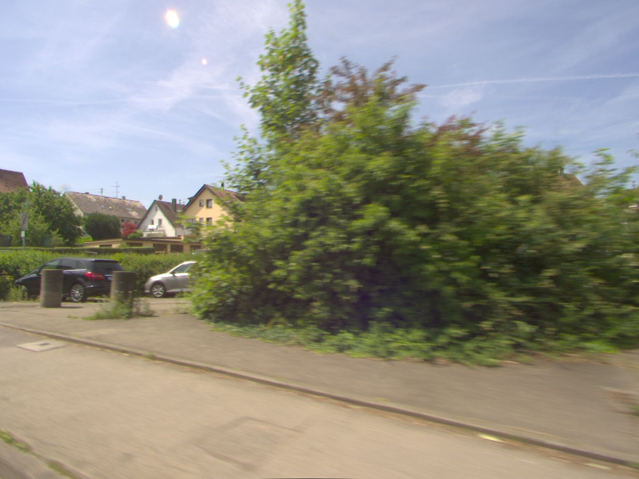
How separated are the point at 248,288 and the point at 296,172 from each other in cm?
271

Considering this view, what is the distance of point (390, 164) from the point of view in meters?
5.36

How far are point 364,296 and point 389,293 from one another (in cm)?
59

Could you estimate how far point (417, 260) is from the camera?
219 inches

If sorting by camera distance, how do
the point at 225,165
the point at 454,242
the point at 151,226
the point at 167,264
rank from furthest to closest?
1. the point at 151,226
2. the point at 167,264
3. the point at 225,165
4. the point at 454,242

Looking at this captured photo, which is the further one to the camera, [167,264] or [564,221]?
[167,264]

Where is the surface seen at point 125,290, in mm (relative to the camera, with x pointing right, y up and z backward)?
(-4250, -1075, -8441)

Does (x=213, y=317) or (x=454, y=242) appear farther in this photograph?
(x=213, y=317)

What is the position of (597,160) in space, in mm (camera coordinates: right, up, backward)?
(4378, 1199, -6351)

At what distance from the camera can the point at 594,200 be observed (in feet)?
20.9

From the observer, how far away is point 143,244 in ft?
157

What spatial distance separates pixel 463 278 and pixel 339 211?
1.89 m

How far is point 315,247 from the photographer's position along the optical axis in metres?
5.69

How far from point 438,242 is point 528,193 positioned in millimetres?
2388

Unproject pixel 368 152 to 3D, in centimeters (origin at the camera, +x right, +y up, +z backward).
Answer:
(74, 126, -598)

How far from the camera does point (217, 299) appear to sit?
723 cm

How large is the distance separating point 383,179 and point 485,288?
6.50ft

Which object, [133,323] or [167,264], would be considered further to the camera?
[167,264]

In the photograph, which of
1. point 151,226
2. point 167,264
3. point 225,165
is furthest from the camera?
point 151,226

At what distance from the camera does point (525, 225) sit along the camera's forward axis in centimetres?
565

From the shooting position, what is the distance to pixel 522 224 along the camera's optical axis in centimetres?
625

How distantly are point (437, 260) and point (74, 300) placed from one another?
42.0ft

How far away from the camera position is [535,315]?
6257mm
